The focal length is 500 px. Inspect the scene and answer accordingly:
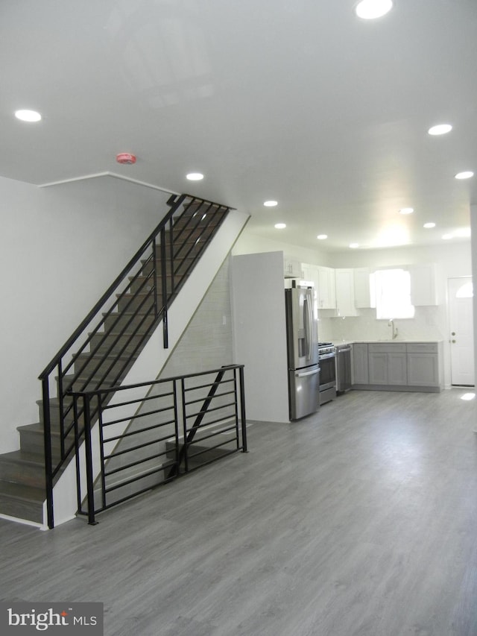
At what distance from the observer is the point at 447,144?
3865 millimetres

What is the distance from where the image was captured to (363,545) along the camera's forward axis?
315cm

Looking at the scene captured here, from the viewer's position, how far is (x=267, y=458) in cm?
516

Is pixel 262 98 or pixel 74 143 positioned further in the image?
pixel 74 143

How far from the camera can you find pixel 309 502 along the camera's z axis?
392 centimetres

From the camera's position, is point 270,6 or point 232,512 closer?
point 270,6

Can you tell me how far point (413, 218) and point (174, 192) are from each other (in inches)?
136

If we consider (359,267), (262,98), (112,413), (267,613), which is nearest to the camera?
(267,613)

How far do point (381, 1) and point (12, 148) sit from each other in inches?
107

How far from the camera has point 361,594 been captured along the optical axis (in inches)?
102

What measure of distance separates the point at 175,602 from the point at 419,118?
3.26m

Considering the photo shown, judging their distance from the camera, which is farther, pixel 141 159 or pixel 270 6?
pixel 141 159

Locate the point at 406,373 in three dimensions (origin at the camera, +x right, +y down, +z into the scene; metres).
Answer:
(3.03, 1.01, 9.07)

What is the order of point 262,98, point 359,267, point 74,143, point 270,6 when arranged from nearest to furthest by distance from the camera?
point 270,6 → point 262,98 → point 74,143 → point 359,267

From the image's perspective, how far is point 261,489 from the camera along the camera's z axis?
4258mm

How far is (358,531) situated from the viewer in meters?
3.34

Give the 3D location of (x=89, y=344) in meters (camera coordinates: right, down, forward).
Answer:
(-1.57, 0.28, 5.30)

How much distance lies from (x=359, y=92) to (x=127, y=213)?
11.6 ft

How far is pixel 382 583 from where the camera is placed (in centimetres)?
268

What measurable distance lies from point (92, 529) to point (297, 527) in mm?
1448

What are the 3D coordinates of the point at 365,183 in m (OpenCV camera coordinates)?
(1.25, -1.31, 4.93)

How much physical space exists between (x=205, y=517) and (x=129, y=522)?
55 cm

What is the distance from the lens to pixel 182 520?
3670mm
